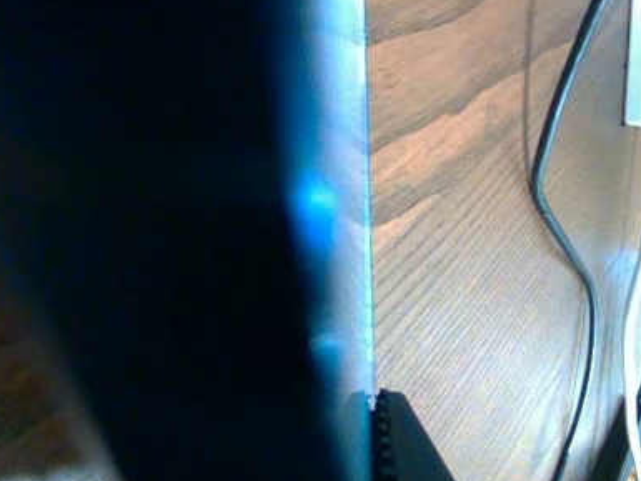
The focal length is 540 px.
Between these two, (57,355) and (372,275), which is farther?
(372,275)

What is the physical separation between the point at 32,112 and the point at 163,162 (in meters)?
0.018

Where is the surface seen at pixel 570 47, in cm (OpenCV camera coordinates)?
(10.3, -7.9, 21.4)

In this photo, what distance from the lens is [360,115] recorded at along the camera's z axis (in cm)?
11.6

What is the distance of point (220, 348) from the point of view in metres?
0.094

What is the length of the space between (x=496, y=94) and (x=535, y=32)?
1.32 inches

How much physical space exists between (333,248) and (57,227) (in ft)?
0.186

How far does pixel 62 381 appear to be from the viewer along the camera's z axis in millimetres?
80

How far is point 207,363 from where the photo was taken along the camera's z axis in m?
0.093

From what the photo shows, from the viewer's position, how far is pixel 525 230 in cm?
21.6

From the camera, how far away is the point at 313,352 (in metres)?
0.114

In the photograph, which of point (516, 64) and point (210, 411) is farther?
point (516, 64)

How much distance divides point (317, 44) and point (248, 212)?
0.034 meters

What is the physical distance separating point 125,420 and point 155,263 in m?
0.025

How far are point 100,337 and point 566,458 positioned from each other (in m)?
0.335

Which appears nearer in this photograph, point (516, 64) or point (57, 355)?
point (57, 355)

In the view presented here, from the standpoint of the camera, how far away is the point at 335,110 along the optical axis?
108mm

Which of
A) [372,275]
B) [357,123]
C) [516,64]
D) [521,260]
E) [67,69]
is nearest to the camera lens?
[67,69]

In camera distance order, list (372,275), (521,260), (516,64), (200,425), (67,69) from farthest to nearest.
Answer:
(521,260)
(516,64)
(372,275)
(200,425)
(67,69)

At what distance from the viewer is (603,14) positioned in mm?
234

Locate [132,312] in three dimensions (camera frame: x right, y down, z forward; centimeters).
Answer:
(-2.7, 1.0, 8.1)

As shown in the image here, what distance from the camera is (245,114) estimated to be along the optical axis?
89 millimetres

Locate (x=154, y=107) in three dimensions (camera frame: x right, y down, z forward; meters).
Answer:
(-0.023, -0.019, 0.077)
